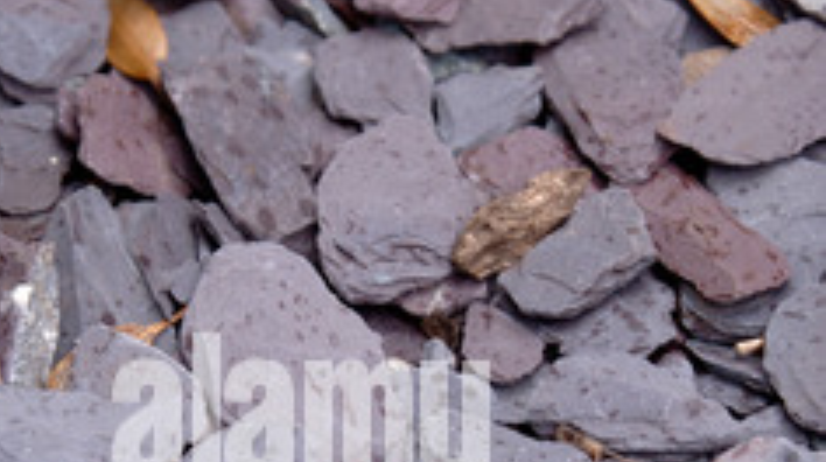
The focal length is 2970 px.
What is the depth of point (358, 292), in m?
0.84
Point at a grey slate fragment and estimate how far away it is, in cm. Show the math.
Pixel: (624, 407)
Opposite edges: (502, 393), (736, 425)
Apparent span = √((736 − 502)² + (425 − 393)²) = 236 px
Actual span ≈ 6.5 cm
Depth = focal length × actual span / apparent span = 2970 × 6.5 / 236 = 81.8 cm
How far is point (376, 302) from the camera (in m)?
0.84
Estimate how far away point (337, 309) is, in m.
0.83
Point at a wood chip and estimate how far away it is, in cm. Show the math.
Pixel: (519, 222)
Opposite edges: (456, 267), (586, 173)
Apparent span = √((586 − 456)² + (267 − 173)²) = 160 px
Actual span ≈ 4.5 cm
Depth = focal length × actual span / apparent span = 2970 × 4.5 / 160 = 83.5 cm
